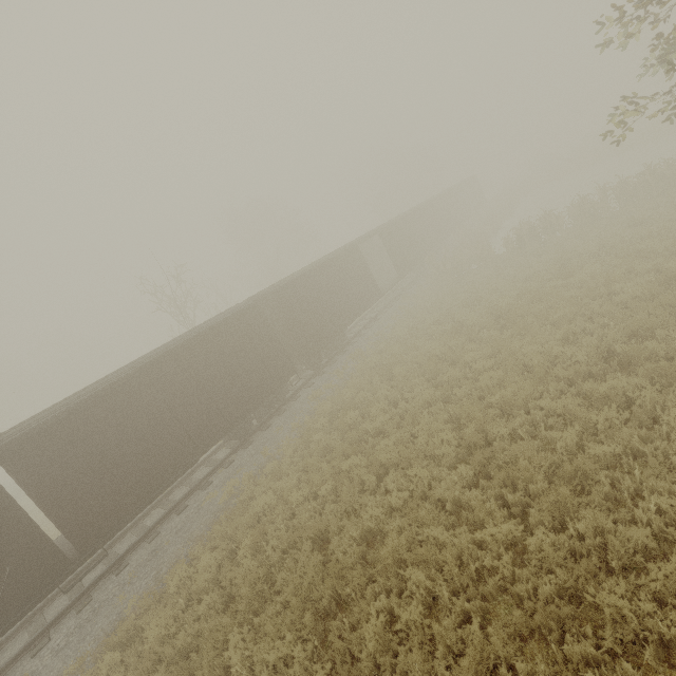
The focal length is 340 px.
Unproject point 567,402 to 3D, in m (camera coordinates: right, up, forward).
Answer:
(4.97, -1.41, 7.31)

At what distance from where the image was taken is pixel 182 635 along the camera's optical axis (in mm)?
6883

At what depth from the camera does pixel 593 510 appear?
16.9 ft

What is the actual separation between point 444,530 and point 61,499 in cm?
957

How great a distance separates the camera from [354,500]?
27.3ft

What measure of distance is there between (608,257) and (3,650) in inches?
920

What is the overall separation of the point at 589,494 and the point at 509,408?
297 cm

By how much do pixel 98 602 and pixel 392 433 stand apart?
9119mm

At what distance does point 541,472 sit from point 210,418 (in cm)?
1019

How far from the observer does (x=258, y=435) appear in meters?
13.9

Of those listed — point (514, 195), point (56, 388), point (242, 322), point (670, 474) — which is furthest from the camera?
point (56, 388)

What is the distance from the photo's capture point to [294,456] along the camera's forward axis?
11.9 m

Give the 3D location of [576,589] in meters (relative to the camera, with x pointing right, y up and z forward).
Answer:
(3.26, -3.44, 4.62)

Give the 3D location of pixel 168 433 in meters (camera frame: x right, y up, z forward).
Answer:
(-5.52, -3.11, 11.01)

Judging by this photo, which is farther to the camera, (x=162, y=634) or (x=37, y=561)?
(x=37, y=561)

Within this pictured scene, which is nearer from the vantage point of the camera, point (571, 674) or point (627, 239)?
point (571, 674)

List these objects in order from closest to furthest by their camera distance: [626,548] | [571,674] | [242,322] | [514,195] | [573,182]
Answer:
[571,674] < [626,548] < [242,322] < [573,182] < [514,195]

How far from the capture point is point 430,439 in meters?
8.80

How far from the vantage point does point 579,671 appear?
4.07 m

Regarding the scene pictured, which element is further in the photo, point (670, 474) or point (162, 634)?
point (162, 634)

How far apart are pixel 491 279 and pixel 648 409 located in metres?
13.0

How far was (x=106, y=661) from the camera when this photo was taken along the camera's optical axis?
7055 millimetres

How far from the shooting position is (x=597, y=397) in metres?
7.23
